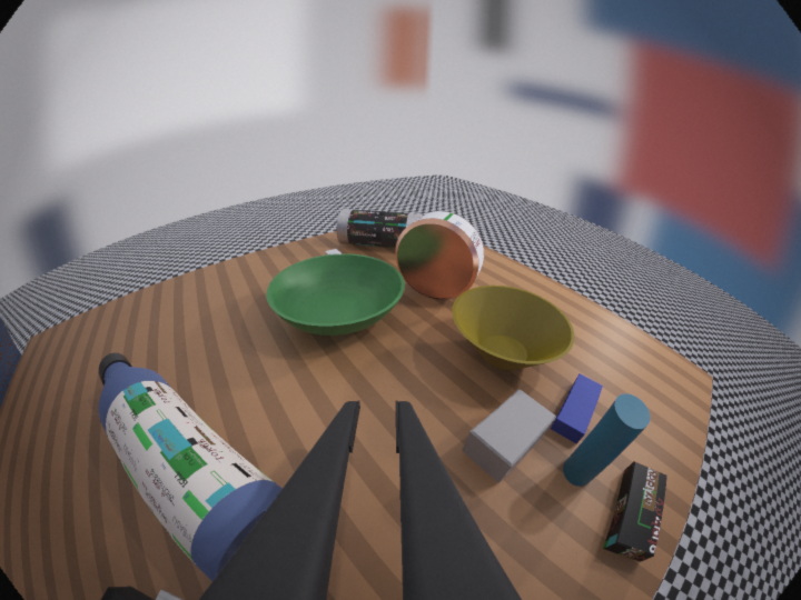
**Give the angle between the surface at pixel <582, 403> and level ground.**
0 deg

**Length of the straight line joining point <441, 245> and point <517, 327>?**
0.10 meters

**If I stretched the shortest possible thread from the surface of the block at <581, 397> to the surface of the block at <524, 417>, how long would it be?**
0.01 meters

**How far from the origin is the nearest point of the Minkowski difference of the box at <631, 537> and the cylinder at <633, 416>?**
0.02 meters

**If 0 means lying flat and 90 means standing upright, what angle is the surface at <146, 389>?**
28 deg

